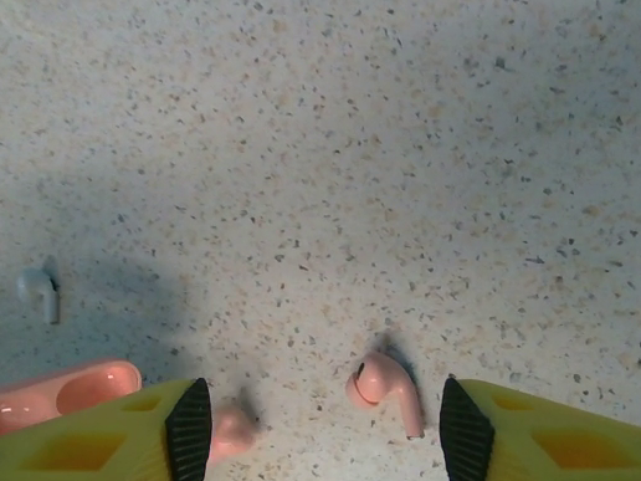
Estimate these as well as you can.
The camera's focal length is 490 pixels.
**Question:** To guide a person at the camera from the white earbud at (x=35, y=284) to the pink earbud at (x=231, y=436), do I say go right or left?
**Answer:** right

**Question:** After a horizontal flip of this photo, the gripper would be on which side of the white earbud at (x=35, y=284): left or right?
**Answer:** left

